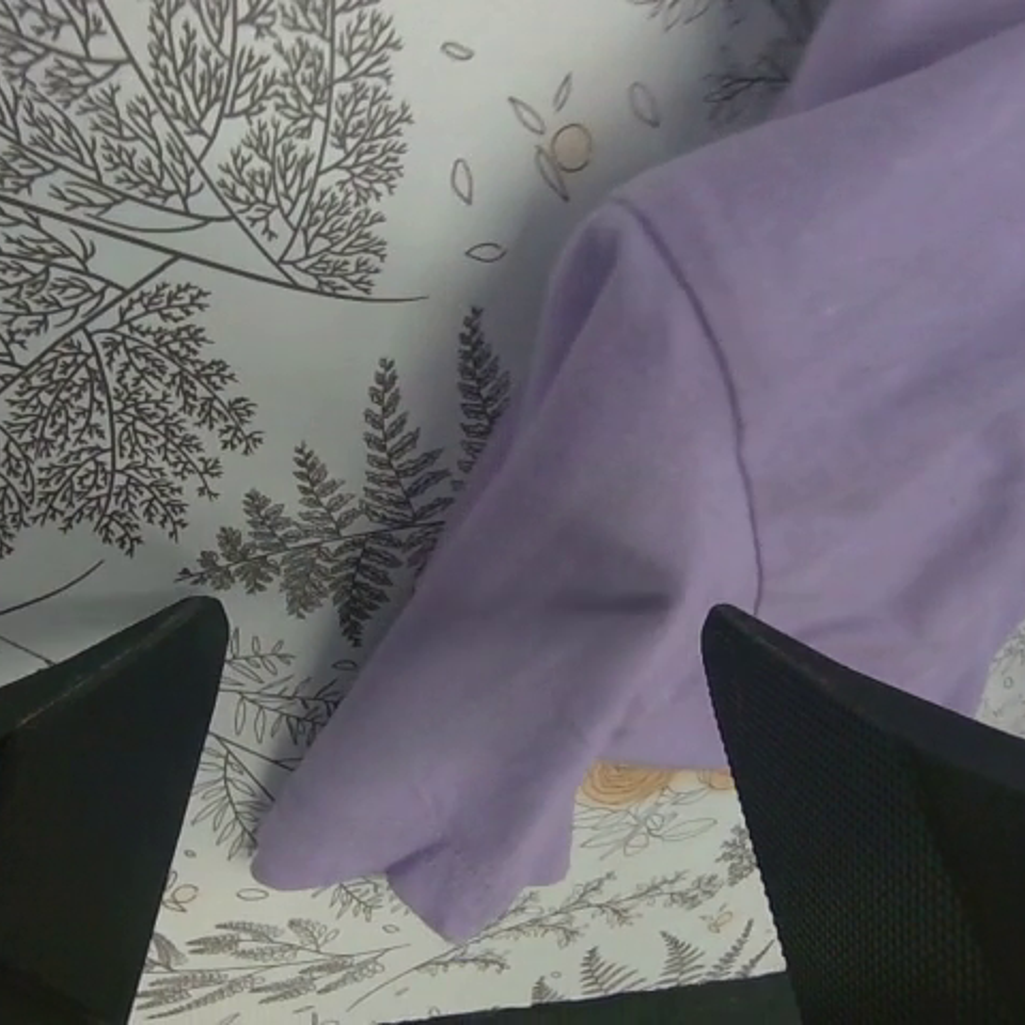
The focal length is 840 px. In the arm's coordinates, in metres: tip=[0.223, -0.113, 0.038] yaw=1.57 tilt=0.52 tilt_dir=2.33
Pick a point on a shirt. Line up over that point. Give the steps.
Shirt: pixel (502, 729)
Spot straight below the gripper: (443, 602)
Gap right in the picture ≈ 0.011 m
Gap up in the picture ≈ -0.031 m
Picture right, in the arm's axes = (cos(yaw), sin(yaw)) = (cos(1.57), sin(1.57)) = (0.001, 1.000)
Picture up, in the arm's axes = (-sin(yaw), cos(yaw)) = (-1.000, 0.001)
Move = gap right × picture right + gap up × picture up = 0.011 × (0.001, 1.000) + (-0.031) × (-1.000, 0.001) = (0.031, 0.011) m
Target = tip + move = (0.223, -0.113) + (0.031, 0.011) = (0.254, -0.102) m
Length of the move = √(0.031² + 0.011²) = 0.033 m
Already lined up (within 0.02 m)? 0.033 ≥ 0.02, so no
